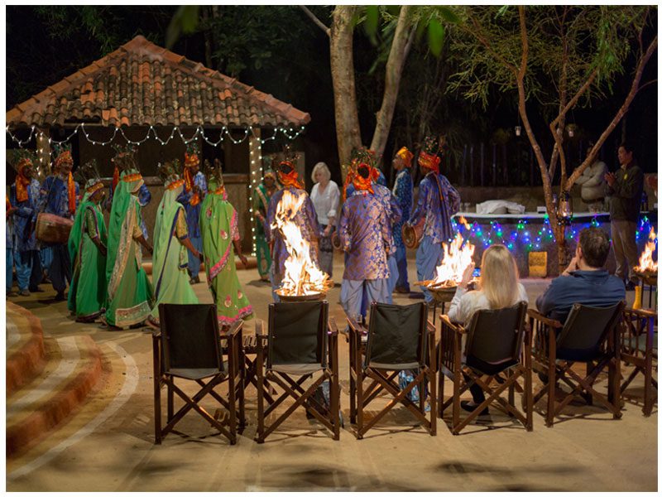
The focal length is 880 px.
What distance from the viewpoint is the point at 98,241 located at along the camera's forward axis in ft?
35.8

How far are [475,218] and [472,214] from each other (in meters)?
0.25

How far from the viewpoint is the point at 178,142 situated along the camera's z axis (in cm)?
1912

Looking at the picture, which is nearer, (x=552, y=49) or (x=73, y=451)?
(x=73, y=451)

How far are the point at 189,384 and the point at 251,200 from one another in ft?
32.1

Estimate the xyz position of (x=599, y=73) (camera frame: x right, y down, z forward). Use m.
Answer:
(3.15, -2.05, 10.27)

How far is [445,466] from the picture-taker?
5.74 metres

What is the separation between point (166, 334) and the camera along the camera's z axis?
630cm

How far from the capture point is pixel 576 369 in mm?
8359

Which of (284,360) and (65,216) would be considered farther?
(65,216)

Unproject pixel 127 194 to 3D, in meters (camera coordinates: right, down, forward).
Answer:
(-2.39, -0.64, 10.32)

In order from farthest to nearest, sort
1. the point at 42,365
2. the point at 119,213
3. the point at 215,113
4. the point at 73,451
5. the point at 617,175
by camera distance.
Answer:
the point at 215,113 → the point at 617,175 → the point at 119,213 → the point at 42,365 → the point at 73,451

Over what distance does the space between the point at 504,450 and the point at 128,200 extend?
19.4 feet

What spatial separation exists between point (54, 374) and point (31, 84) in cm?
1639

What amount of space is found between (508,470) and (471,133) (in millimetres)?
17086

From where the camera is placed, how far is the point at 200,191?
1320 cm

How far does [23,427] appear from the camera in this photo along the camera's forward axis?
246 inches

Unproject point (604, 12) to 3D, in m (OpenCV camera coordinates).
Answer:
(3.19, -2.75, 10.20)

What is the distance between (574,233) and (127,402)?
8378mm

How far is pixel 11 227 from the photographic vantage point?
43.3 feet

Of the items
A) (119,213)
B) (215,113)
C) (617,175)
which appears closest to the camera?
(119,213)

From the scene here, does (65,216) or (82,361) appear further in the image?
(65,216)

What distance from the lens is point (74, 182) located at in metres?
13.5
